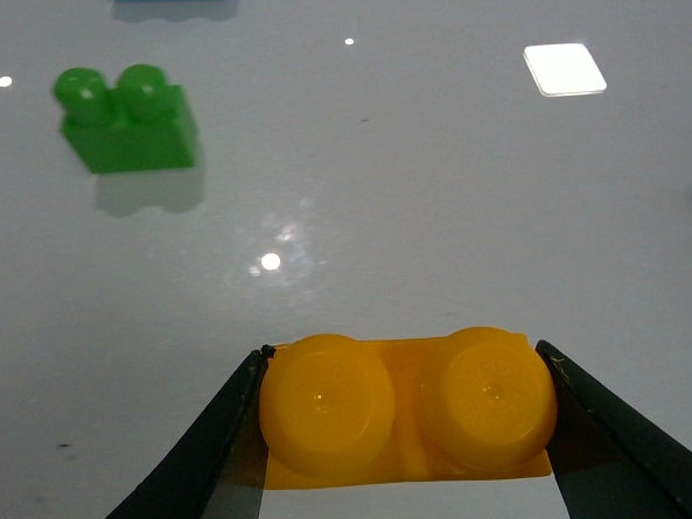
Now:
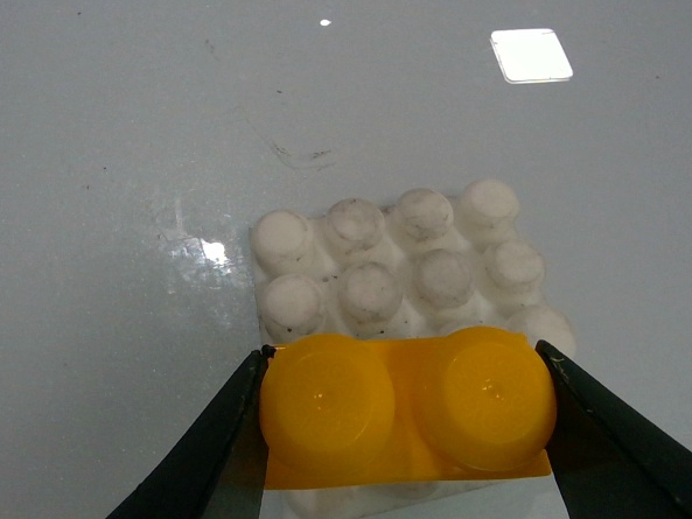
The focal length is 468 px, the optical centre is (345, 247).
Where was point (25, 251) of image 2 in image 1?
[542, 217]
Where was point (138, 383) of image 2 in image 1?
[684, 316]
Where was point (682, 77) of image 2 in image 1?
out of view
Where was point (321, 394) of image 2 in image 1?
moved
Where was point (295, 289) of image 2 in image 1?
out of view
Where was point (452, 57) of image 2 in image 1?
out of view
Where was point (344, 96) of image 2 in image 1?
out of view
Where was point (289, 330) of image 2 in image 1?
out of view
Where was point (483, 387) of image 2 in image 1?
moved
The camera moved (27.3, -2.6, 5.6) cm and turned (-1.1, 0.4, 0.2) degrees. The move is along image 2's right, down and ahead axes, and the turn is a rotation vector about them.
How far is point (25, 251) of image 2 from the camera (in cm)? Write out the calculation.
Same point in image 1: (542, 217)
Lens distortion: small
Without the rotation = (542, 217) rotated by (1.1, -0.4, -0.2) degrees = (538, 207)
Shift in x = 538 - 25 = 513 px
Pixels from centre = 538 - 345 = 193 px
Depth = (focal length * move right - pixels from centre * move ahead) / shift = (468 * 27.3 - 193 * 5.6) / 513 = (12776.4 - 1080.8) / 513 = 11695.6 / 513 = 22.8 cm
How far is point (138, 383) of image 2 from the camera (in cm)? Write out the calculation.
Same point in image 1: (684, 316)
Lens distortion: small
Without the rotation = (684, 316) rotated by (1.1, -0.4, -0.2) degrees = (678, 305)
Shift in x = 678 - 138 = 540 px
Pixels from centre = 678 - 345 = 333 px
Depth = (focal length * move right - pixels from centre * move ahead) / shift = (468 * 27.3 - 333 * 5.6) / 540 = (12776.4 - 1864.8) / 540 = 10911.6 / 540 = 20.2 cm
